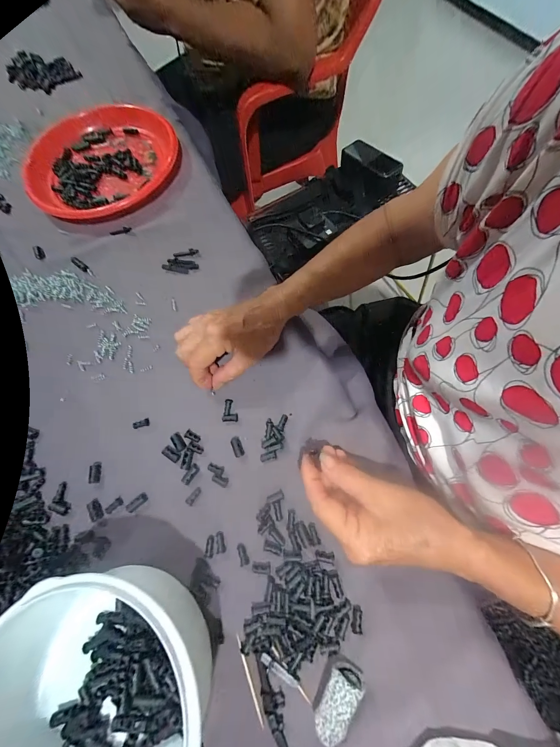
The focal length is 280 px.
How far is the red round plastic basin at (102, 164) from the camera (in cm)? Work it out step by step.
Edge pixels: (22, 165), (181, 165)
Real span ~ 23.5 cm
Apparent span = 181 - 22 = 159 px
Depth = focal length * real span / apparent span = 280 * 23.5 / 159 = 41.4 cm
